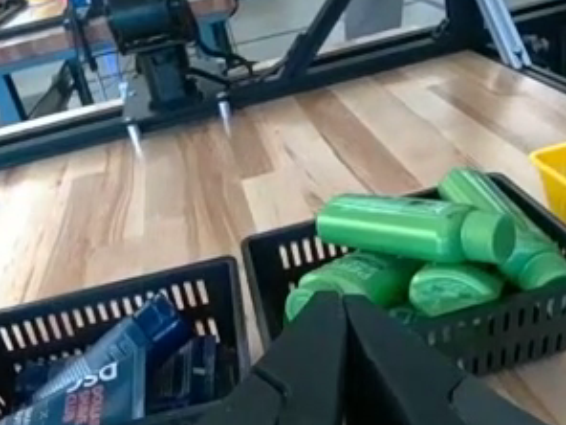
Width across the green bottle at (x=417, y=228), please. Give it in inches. 1.1 in
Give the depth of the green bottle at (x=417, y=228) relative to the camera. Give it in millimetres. 290 mm
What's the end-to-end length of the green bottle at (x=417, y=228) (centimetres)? 10.0 cm
